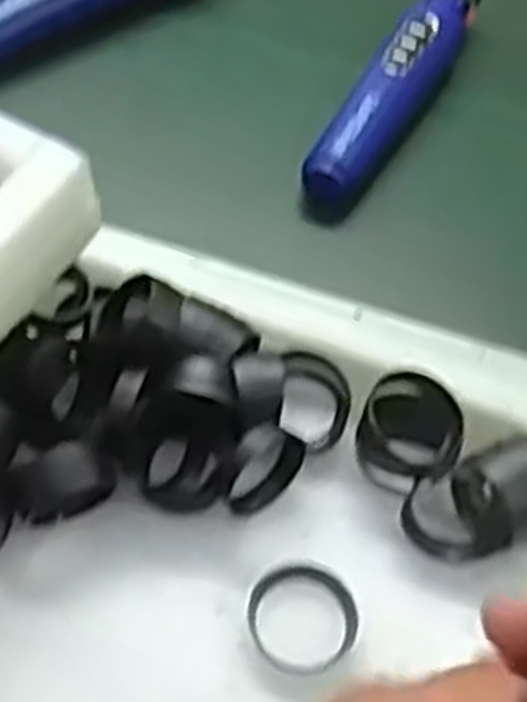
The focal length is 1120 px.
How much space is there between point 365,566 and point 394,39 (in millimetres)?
323

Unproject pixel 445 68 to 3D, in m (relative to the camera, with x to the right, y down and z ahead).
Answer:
(0.105, -0.164, 0.663)

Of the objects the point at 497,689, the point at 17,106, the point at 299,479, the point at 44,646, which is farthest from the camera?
the point at 17,106

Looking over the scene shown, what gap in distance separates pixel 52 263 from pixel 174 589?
144mm

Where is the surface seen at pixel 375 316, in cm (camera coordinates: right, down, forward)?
(5.6, -1.7, 57.4)

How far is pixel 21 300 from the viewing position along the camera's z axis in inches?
17.05

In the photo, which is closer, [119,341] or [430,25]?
[119,341]

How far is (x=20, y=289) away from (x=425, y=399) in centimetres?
18.3

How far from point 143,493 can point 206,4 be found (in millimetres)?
371

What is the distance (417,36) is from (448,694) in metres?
0.459

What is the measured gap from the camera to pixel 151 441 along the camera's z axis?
0.495 m

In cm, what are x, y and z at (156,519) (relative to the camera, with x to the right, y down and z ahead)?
(-4.6, 7.2, 47.9)

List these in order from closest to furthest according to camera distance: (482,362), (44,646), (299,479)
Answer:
(44,646) → (299,479) → (482,362)

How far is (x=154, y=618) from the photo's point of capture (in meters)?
0.457

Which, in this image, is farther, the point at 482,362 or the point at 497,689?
the point at 482,362

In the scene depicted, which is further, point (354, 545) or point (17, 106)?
point (17, 106)

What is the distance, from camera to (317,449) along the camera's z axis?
50.2cm

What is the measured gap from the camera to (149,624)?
1.494 feet

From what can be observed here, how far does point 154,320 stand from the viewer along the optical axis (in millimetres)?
480

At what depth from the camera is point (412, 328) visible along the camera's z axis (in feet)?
1.883

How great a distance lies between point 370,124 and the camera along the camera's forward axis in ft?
2.011

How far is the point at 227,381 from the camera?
1.569 ft

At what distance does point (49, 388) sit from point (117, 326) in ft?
0.153
